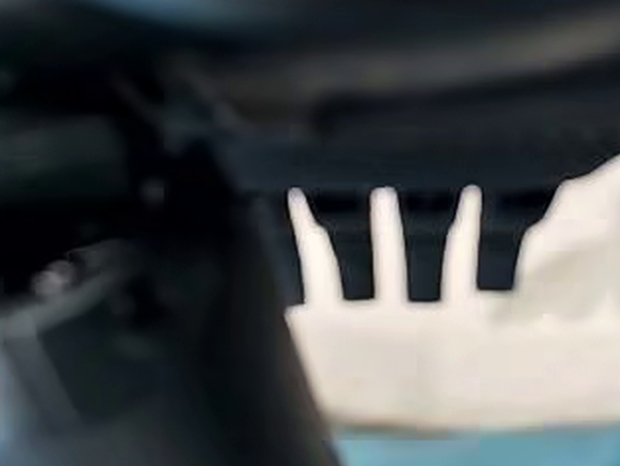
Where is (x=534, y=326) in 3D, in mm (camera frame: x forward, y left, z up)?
(281, -111, -46)

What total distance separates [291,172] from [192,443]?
3.0 centimetres

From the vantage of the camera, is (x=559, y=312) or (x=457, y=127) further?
(x=559, y=312)

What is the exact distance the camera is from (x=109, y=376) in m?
0.056

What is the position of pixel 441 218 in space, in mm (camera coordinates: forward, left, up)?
(119, -26, 3)

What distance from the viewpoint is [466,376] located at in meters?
0.305

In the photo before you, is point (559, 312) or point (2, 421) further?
point (559, 312)

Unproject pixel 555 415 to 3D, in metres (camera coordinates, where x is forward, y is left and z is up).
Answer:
(0.271, -0.120, -0.090)

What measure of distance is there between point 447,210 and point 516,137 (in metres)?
0.059

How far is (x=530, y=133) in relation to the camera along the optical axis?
5.8 cm

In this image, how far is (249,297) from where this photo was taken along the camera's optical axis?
0.065m

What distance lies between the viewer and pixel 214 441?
2.38 inches

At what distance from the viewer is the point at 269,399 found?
6.6cm

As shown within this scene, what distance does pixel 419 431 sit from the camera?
1.054 feet

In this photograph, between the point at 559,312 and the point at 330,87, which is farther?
the point at 559,312

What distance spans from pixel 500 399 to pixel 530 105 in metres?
0.267

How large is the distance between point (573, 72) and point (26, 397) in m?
0.055

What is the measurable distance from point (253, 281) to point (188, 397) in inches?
0.55

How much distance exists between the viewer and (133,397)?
0.057 meters

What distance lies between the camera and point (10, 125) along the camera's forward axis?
2.29 inches

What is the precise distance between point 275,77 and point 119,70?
0.044 feet
